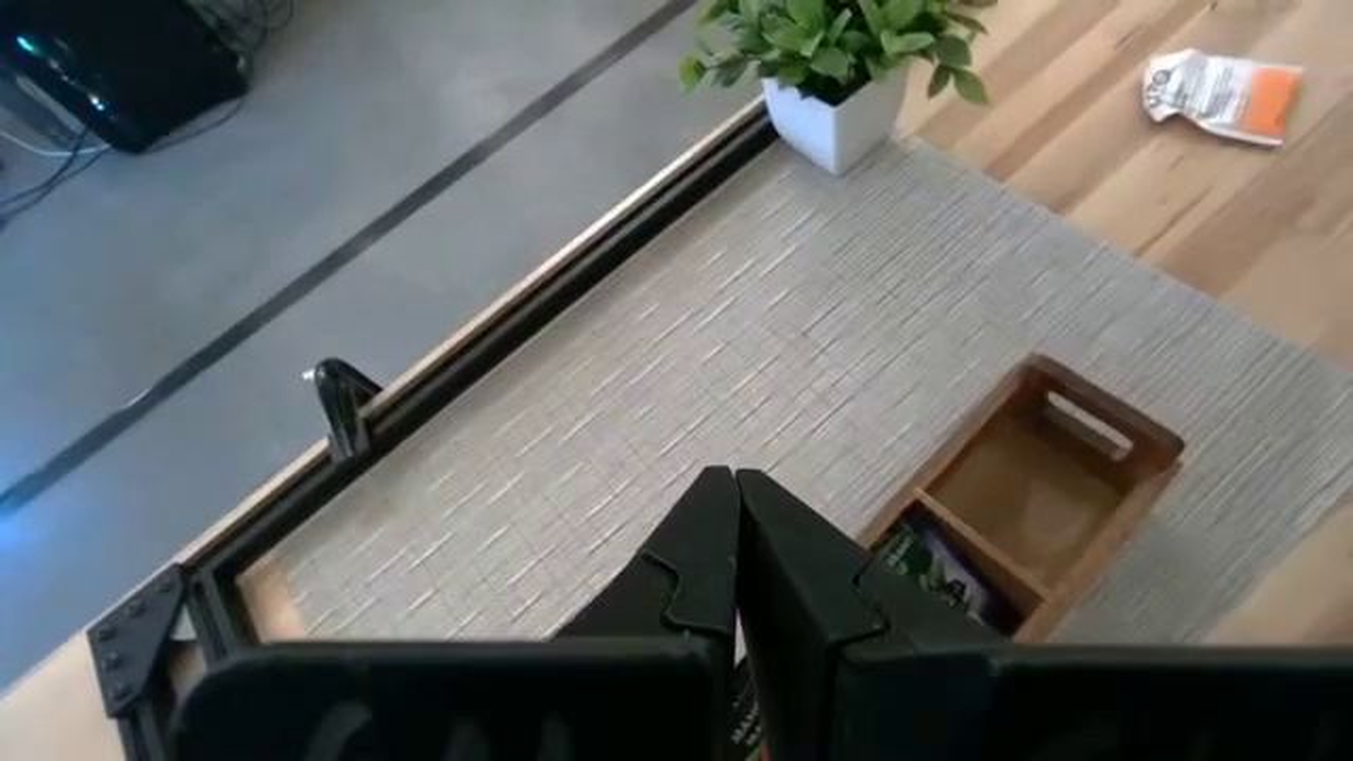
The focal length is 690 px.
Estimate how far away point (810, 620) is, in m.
0.067
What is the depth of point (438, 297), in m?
1.702
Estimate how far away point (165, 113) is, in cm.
224.8
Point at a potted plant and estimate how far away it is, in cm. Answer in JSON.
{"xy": [829, 51], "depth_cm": 34.8}
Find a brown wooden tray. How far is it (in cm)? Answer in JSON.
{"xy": [1049, 472], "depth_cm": 33.5}
